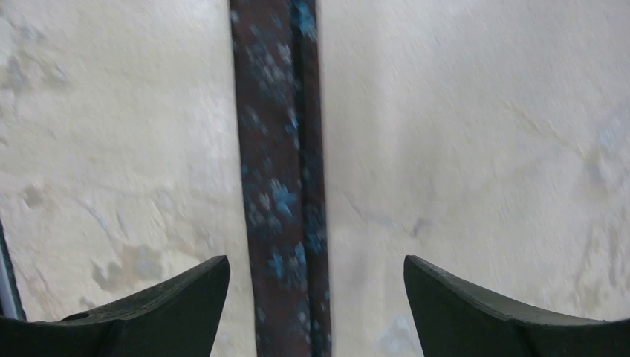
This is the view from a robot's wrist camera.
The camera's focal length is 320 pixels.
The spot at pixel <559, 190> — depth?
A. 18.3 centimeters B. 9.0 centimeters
A
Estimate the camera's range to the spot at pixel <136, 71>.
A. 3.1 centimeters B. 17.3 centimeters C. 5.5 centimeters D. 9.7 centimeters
B
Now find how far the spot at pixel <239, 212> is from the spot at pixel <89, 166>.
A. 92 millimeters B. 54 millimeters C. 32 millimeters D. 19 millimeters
A
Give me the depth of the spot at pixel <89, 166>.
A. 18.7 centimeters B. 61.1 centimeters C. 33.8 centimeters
A
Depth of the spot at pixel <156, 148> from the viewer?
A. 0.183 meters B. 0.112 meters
A
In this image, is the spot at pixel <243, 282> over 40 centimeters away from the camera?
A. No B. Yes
A
